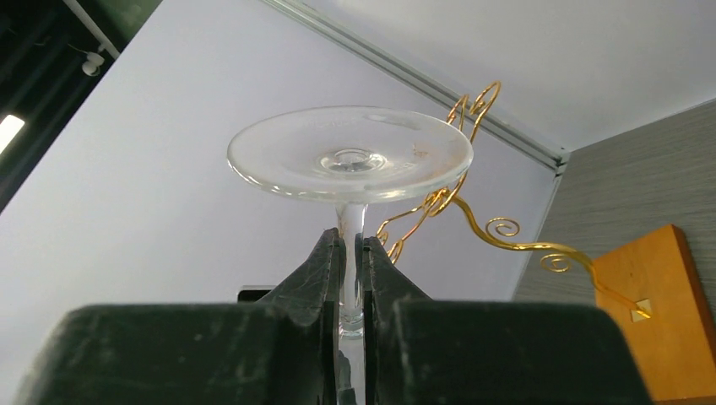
Please tell me the depth of pixel column 249, row 92 as seen from the camera. Answer in a sentence.
=> The z-distance from the camera to pixel column 249, row 92 is 76 cm.
need distance pixel column 65, row 122 to pixel column 95, row 104
Answer in a sentence.
=> Pixel column 95, row 104 lies at a distance from pixel column 65, row 122 of about 173 cm.
is pixel column 66, row 387 behind pixel column 345, row 40 depth-wise
Reply YES or NO.
=> NO
Which of these is closer to the viewer: pixel column 65, row 122 or pixel column 95, row 104? Answer in a sentence.
=> Weighing pixel column 65, row 122 against pixel column 95, row 104 for camera distance, the nearer is pixel column 95, row 104.
Say whether pixel column 688, row 380 is located less than 56 cm from the camera that shot this. Reply YES or NO.
=> YES
Find the depth of pixel column 493, row 158. Answer in a sentence.
=> The estimated depth of pixel column 493, row 158 from the camera is 85 cm.
Find the real distance, not the image one, between pixel column 493, row 158 and pixel column 249, row 92. Answer in a sentence.
=> The vector from pixel column 493, row 158 to pixel column 249, row 92 has a length of 57 cm.
